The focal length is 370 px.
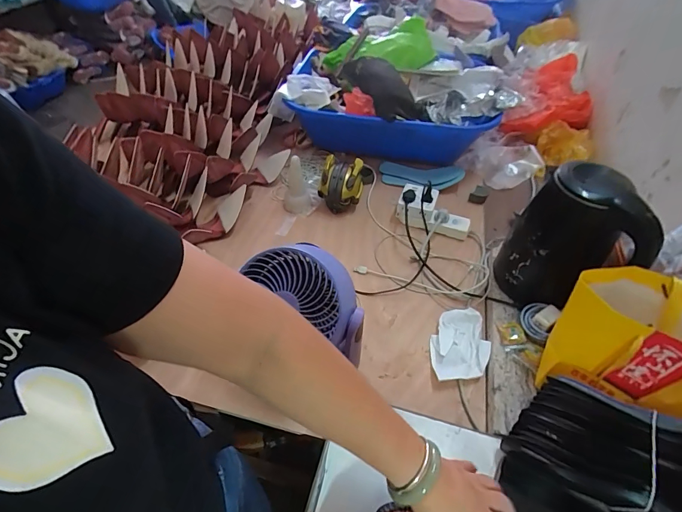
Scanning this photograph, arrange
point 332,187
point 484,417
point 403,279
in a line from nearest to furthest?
1. point 484,417
2. point 403,279
3. point 332,187

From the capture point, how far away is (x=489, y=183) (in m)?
1.058

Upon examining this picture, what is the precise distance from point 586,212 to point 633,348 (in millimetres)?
207

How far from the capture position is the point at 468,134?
36.24 inches

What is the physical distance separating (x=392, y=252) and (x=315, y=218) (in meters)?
0.214

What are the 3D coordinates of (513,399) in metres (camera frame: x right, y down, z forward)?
(0.275, 0.229, 0.582)

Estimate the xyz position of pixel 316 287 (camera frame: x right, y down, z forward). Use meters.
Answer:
(-0.034, 0.044, 0.510)

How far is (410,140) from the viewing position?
968mm

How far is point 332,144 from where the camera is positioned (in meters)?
1.070

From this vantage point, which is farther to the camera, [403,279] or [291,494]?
[291,494]

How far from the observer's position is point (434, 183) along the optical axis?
99.3 cm

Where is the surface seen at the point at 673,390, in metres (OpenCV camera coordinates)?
(0.428, 0.173, 0.471)

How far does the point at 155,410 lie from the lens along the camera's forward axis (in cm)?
40.3

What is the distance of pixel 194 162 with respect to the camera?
85.4cm

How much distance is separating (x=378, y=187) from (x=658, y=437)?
72.1cm

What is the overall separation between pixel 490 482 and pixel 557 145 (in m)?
1.030

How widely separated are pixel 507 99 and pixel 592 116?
44.9 cm

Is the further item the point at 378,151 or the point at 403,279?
the point at 378,151

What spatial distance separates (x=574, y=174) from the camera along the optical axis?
56.4cm

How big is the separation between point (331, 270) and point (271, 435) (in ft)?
2.736

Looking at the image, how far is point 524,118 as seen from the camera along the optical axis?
1.152 meters

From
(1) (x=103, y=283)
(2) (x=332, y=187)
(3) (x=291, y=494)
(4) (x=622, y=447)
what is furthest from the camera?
(3) (x=291, y=494)

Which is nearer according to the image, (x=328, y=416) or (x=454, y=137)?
(x=328, y=416)
